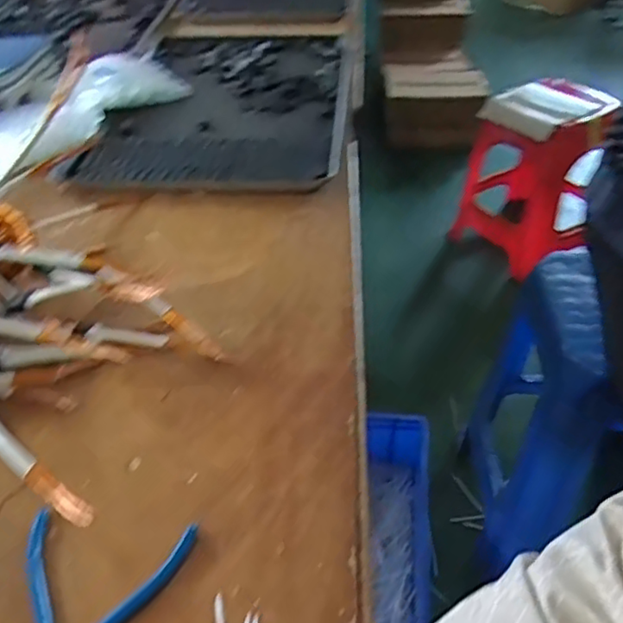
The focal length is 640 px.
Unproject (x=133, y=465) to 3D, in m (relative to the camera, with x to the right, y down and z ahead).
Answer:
(-0.153, 0.132, 0.550)

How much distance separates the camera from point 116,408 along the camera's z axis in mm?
596

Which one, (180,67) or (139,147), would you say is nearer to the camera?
(139,147)

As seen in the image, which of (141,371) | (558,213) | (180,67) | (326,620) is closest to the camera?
(326,620)

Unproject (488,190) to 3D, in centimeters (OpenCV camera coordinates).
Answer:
(58.0, -39.7, 209.9)

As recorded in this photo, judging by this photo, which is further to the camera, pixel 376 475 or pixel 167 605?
pixel 376 475

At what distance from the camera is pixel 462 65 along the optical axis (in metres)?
2.49

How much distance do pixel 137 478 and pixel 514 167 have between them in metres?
1.70

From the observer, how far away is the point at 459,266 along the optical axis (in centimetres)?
194.8

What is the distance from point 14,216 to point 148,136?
0.36m

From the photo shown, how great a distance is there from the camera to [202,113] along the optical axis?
3.505ft

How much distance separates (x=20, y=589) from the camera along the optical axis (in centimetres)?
47.3

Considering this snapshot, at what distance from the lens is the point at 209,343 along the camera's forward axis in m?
0.64

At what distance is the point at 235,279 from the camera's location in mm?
745

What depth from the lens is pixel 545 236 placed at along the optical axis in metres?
1.83

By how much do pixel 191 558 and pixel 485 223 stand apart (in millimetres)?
1571

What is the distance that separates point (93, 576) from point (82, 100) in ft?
2.55

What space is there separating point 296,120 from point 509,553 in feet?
2.62

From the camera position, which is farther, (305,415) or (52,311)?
(52,311)

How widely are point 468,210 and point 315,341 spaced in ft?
4.35

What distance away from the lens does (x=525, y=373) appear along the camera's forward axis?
1.33 meters

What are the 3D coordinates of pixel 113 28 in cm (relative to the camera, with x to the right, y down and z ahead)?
(-43.8, -62.6, 141.8)

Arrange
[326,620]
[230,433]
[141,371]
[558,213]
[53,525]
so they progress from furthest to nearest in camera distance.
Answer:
[558,213], [141,371], [230,433], [53,525], [326,620]
